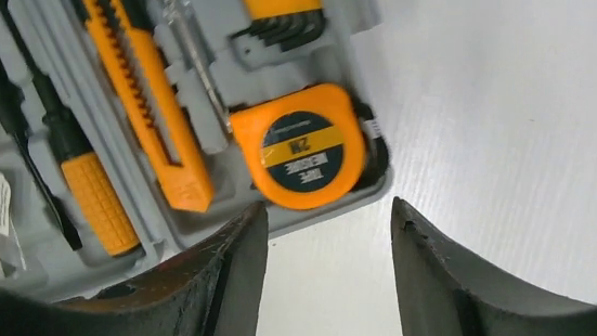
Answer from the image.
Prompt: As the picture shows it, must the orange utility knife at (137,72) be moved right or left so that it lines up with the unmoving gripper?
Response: right

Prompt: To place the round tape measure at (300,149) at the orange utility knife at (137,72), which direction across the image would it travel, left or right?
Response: left

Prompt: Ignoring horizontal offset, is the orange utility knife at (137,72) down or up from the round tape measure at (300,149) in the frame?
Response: up

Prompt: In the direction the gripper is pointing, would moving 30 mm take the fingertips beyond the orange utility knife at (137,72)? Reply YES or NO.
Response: NO

